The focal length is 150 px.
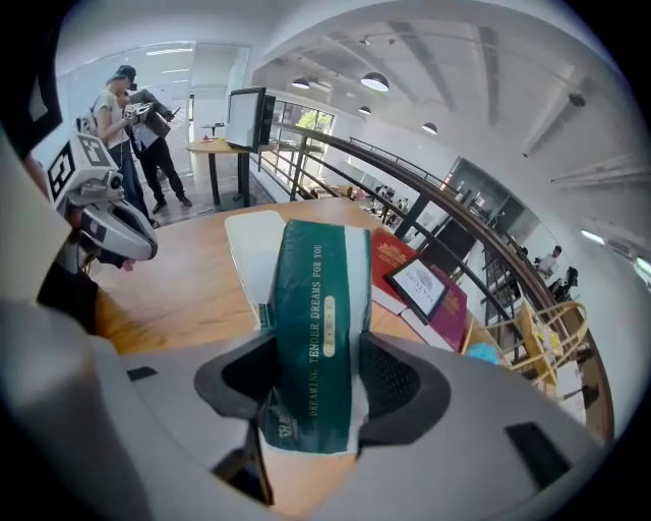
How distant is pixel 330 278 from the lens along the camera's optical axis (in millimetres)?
106

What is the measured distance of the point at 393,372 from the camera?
0.213 ft

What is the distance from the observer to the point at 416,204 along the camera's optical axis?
29.67 inches

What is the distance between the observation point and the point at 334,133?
205.02 inches

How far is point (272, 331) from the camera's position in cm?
9.7

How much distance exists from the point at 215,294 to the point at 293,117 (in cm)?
665.3

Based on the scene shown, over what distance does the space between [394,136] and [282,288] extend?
6.57 meters

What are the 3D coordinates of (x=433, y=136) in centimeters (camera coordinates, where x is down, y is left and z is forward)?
(-388.6, -357.1, 357.2)

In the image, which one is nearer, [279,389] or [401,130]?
[279,389]

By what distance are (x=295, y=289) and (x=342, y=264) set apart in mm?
38

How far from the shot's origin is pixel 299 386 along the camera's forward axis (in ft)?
0.27

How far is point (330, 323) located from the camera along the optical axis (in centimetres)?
9.7

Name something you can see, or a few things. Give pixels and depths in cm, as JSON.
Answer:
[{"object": "green tissue pack", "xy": [313, 304], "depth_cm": 10.0}]

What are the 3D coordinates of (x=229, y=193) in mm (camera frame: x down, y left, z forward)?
(-883, 1324, 1875)

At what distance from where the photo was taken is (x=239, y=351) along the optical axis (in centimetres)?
6.7

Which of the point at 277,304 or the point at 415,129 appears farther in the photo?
the point at 415,129

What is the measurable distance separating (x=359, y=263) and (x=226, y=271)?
12.91 inches

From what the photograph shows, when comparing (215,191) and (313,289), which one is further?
(215,191)
